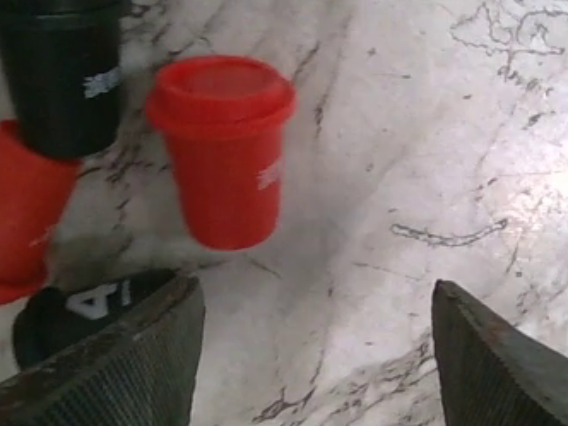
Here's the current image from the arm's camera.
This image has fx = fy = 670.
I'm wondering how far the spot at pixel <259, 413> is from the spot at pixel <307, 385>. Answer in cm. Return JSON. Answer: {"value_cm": 2.0}
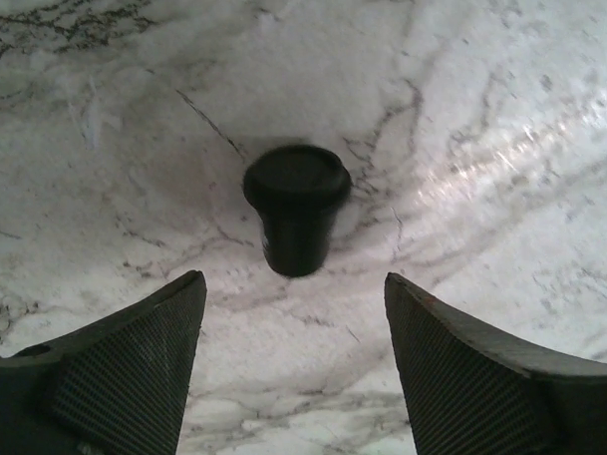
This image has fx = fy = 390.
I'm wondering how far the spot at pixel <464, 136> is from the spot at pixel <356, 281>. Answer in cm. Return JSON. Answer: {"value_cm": 7.5}
